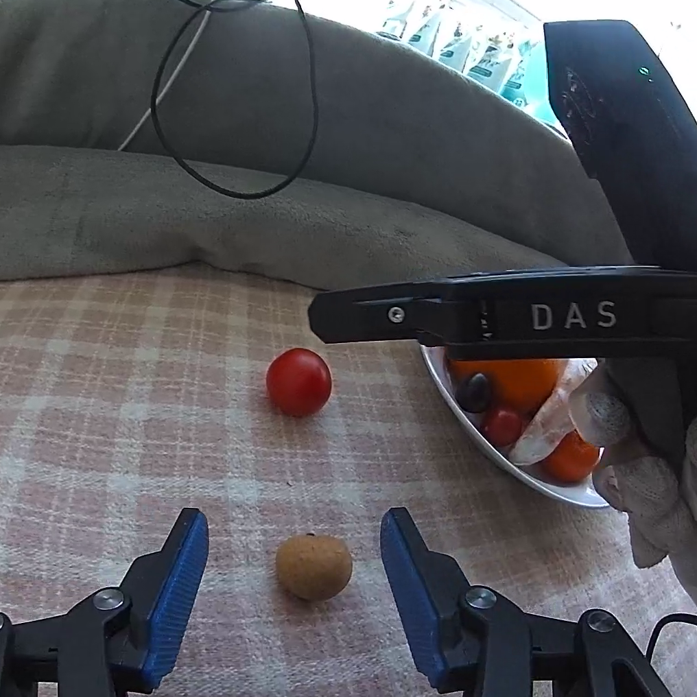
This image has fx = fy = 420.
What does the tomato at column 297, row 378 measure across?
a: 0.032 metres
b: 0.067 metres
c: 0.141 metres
a
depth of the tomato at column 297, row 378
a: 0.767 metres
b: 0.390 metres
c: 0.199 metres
c
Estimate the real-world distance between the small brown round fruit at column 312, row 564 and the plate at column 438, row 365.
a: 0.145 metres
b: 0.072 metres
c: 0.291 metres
a
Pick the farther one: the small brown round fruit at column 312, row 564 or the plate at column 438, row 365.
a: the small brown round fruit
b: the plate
b
